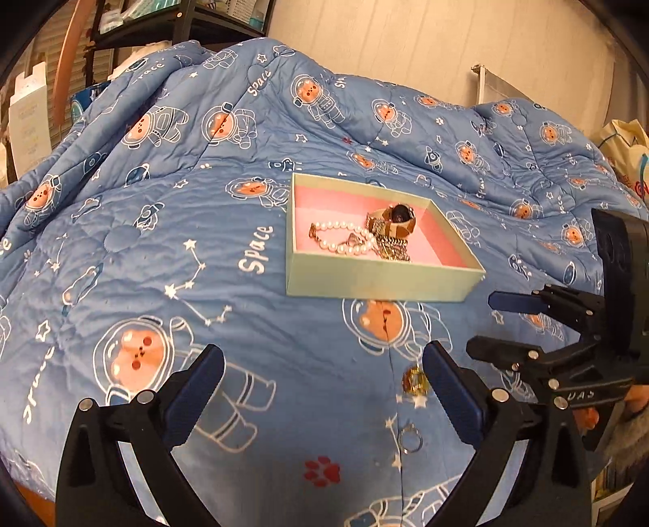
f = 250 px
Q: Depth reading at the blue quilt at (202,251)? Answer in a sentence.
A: The camera's distance to the blue quilt at (202,251) comes out to 21.6 cm.
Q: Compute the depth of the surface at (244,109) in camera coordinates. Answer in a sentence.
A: The surface at (244,109) lies at roughly 35.2 cm from the camera.
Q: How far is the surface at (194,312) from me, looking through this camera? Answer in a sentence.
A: From the viewpoint of this photo, the surface at (194,312) is 17.0 cm away.
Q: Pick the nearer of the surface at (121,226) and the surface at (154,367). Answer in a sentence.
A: In this photo, of the surface at (121,226) and the surface at (154,367), the one closer to the camera is the surface at (154,367).
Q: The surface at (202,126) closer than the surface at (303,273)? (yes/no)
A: No
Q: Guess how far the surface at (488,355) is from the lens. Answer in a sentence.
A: From where the picture was taken, the surface at (488,355) is about 12.9 cm away.
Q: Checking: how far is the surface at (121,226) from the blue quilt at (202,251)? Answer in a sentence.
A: A string stretched from the surface at (121,226) to the blue quilt at (202,251) would measure 12.5 cm.
